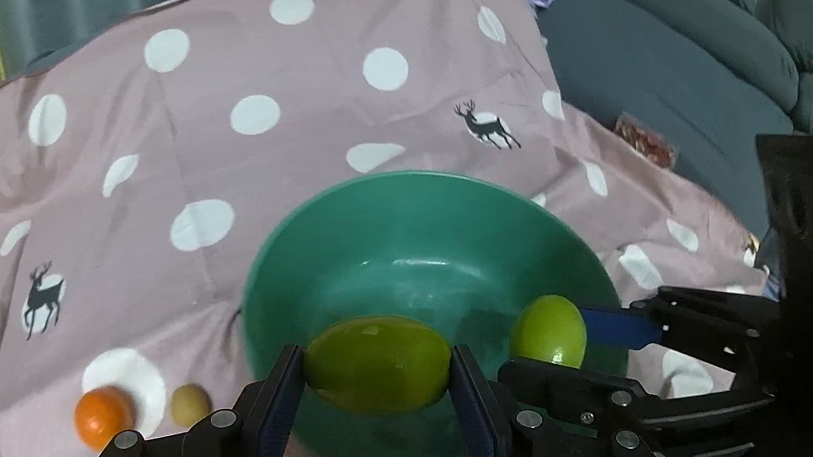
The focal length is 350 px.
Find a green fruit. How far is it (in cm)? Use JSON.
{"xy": [369, 366], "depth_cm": 10.0}
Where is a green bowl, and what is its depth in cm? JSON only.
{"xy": [451, 251], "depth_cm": 26.7}
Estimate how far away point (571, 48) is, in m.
0.506
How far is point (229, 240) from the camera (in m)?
0.291
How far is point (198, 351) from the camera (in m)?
0.201
